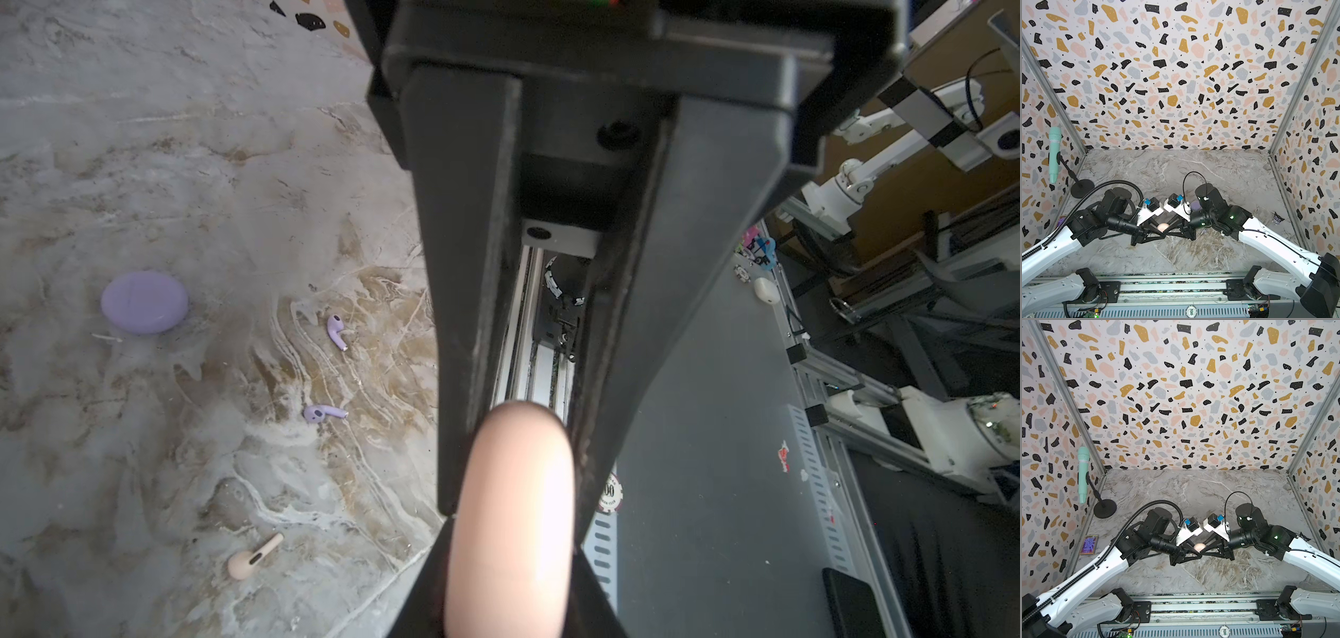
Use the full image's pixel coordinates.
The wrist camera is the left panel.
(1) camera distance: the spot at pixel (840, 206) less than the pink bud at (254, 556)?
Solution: No.
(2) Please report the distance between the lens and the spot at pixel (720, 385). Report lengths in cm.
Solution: Approximately 53.5 cm.
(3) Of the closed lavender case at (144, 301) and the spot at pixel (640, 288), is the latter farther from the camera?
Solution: No.
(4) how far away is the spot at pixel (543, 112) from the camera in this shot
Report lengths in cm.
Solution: Approximately 6.8 cm.
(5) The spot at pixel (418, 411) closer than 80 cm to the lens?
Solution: Yes.
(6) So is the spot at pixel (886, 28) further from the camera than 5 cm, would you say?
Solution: Yes.
